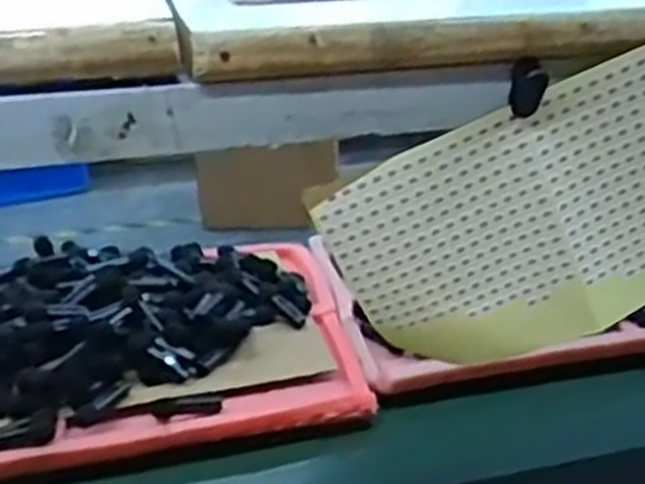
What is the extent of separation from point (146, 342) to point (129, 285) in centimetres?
8.7

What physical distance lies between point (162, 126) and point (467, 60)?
12.2cm

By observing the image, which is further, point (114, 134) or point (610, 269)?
point (610, 269)

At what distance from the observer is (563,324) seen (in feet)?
1.392

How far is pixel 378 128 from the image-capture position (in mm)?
371

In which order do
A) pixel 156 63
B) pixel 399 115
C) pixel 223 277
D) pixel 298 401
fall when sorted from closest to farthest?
pixel 156 63, pixel 399 115, pixel 298 401, pixel 223 277

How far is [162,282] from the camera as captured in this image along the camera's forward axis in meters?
0.971

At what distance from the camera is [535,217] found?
400 millimetres

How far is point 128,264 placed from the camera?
0.988m

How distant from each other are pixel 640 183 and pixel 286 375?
55.5 centimetres

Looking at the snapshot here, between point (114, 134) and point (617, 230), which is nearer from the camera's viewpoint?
point (114, 134)

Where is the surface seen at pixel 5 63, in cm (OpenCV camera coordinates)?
(-10.9, -6.1, 32.5)

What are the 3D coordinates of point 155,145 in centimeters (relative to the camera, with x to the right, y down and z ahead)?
(-6.3, -3.6, 35.1)

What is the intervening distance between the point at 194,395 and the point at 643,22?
60.7cm

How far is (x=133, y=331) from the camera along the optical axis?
2.947ft

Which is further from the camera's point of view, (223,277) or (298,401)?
(223,277)

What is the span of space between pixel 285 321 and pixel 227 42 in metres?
0.662

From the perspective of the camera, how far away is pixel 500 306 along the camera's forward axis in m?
0.421

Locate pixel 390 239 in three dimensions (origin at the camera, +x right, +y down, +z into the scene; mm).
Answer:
(31, -1, 400)

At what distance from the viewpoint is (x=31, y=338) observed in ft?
2.917

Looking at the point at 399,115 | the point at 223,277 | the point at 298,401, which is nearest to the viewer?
the point at 399,115

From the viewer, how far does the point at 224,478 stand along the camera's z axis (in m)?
0.879

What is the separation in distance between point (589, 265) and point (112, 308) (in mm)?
612
